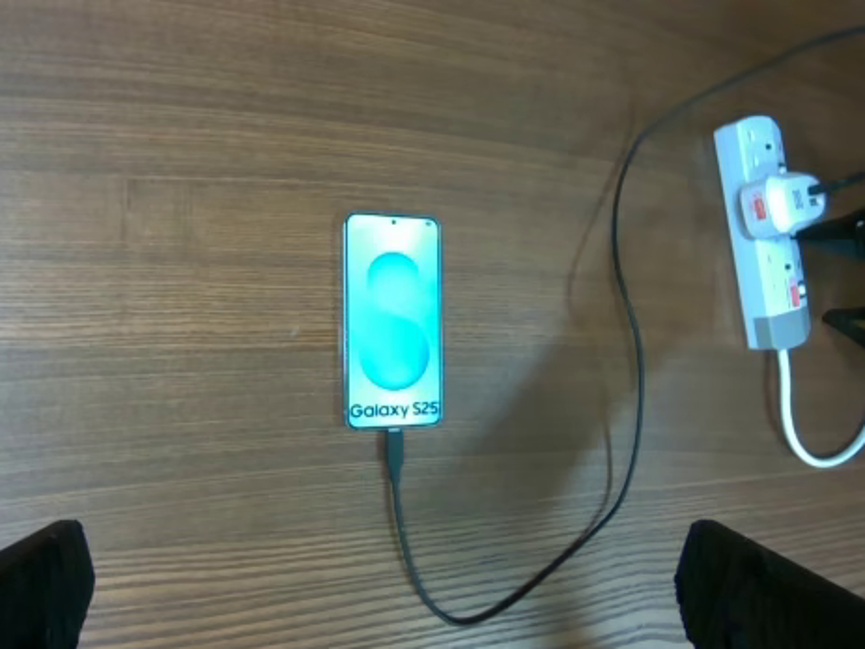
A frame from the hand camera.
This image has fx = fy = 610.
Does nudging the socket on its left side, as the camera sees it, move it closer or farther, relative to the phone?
farther

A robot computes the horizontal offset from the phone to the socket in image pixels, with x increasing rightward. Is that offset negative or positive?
positive

